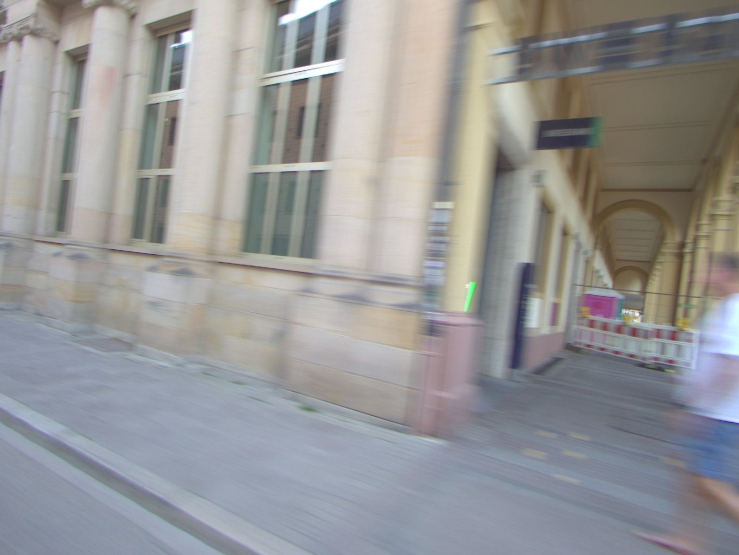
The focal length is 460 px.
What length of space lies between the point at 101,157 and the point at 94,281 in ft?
6.92

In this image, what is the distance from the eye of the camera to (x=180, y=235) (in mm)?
6444

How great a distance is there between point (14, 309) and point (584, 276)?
65.4 ft

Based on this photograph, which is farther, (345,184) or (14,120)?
(14,120)

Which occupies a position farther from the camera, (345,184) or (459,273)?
(345,184)

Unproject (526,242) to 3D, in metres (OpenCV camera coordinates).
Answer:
(2.86, -0.62, 8.47)

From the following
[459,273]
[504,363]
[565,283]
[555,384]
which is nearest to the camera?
[459,273]

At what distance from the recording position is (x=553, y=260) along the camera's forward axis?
11.3m

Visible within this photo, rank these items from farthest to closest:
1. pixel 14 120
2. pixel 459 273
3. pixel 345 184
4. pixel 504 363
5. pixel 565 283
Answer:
pixel 565 283, pixel 14 120, pixel 504 363, pixel 345 184, pixel 459 273

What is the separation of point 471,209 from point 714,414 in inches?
105

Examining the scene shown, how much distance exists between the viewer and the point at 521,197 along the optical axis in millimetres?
7695

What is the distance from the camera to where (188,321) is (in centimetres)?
628

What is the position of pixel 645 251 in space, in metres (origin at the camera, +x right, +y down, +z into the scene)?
(21.42, -1.94, 36.47)

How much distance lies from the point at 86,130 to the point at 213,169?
320 centimetres

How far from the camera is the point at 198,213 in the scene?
6474 mm

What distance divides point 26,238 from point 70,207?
116cm

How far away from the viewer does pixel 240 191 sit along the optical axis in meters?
6.70

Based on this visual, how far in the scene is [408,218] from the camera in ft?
15.3

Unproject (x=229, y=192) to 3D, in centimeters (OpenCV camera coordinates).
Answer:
(-209, -122, 673)

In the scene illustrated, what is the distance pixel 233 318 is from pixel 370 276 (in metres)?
2.30

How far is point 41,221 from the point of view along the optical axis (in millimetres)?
9540

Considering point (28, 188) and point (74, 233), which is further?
point (28, 188)

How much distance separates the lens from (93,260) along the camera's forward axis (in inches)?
308
